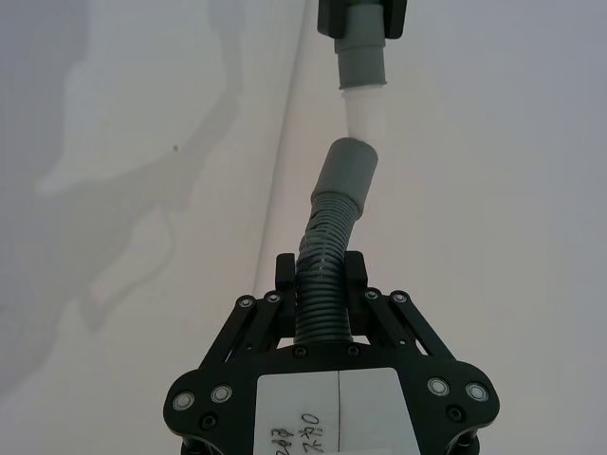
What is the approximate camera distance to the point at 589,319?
15.12 inches

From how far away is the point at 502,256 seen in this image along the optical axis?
0.41m

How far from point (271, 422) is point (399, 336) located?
0.05m

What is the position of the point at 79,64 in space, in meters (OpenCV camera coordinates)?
(-0.130, -0.093, 0.211)

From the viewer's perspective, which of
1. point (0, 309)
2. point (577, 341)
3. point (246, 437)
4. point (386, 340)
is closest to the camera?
point (246, 437)

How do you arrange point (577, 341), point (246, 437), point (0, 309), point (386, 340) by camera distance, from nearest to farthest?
point (246, 437) → point (386, 340) → point (0, 309) → point (577, 341)

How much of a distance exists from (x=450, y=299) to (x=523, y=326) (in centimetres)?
7.8

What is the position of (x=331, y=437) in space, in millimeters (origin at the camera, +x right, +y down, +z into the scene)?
(7, 54, 94)

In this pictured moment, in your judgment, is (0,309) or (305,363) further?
(0,309)

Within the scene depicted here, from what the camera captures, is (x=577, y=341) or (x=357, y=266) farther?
(x=577, y=341)

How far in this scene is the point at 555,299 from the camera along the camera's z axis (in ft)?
1.28

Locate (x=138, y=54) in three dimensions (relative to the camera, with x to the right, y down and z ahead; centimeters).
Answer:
(-10.5, -11.0, 23.4)

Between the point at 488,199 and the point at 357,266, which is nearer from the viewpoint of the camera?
the point at 357,266

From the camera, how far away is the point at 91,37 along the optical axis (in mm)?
212

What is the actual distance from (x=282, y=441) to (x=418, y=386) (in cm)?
4.2

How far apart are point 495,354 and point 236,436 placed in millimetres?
394

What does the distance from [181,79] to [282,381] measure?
8.96 inches

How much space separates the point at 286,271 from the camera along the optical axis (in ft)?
0.52

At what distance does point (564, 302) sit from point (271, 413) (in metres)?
0.40

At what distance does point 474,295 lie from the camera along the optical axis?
414mm

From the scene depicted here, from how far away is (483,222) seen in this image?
41.3cm

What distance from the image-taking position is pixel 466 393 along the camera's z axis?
0.10 meters

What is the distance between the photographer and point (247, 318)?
0.14 meters
